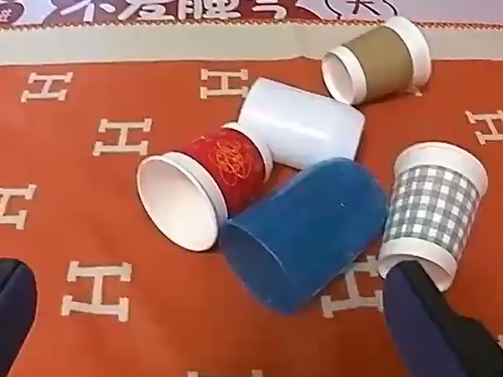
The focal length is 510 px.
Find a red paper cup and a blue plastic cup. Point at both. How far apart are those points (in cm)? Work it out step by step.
Red paper cup: pixel (199, 185), depth ≈ 32.4 cm
Blue plastic cup: pixel (301, 237), depth ≈ 30.9 cm
Gap across the image ≈ 7.1 cm
Depth gap = 32.4 - 30.9 = 1.5 cm
Distance = √(gap across the image² + depth gap²) = √(7.1² + 1.5²) = 7.3 cm
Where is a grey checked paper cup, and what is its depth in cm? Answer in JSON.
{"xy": [440, 185], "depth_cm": 32.6}
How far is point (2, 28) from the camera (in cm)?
58.6
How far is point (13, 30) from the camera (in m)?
0.583
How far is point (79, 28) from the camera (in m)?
0.581
